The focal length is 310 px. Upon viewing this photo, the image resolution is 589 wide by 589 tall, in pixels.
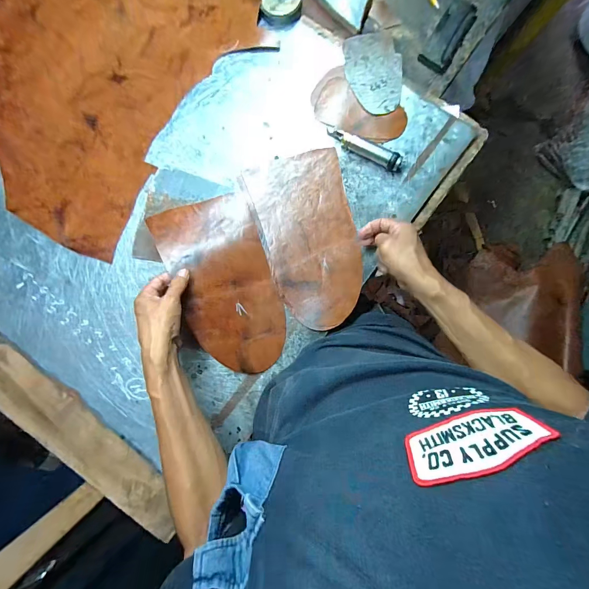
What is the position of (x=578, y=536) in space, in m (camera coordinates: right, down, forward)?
(0.120, 0.102, 0.128)

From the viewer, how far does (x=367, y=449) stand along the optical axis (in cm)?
23.3

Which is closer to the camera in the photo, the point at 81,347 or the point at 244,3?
the point at 81,347

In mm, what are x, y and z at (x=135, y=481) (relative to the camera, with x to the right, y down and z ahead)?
(-249, 293, 482)

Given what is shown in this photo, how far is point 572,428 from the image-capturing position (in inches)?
6.70

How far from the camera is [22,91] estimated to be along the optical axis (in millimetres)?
550

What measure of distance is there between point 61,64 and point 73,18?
0.287 ft

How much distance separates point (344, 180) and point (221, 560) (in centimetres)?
52.1

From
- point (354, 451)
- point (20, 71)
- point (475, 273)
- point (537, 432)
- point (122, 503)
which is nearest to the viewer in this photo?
point (537, 432)

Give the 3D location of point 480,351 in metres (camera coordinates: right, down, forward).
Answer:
(0.221, 0.068, 0.365)

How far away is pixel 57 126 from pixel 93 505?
2.057ft

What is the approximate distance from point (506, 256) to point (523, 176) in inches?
17.59

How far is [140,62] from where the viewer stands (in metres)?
0.563

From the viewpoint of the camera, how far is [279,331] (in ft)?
1.670

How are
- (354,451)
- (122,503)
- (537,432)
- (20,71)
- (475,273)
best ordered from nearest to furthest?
(537,432), (354,451), (122,503), (20,71), (475,273)

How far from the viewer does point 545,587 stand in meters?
0.121

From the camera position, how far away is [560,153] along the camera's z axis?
1315mm

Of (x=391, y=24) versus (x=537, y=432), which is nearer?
(x=537, y=432)

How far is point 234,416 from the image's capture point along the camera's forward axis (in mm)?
494

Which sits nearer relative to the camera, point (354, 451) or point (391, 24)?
point (354, 451)

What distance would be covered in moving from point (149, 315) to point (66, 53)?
525 millimetres

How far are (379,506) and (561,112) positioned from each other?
2071 mm

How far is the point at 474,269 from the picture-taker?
1.438 metres
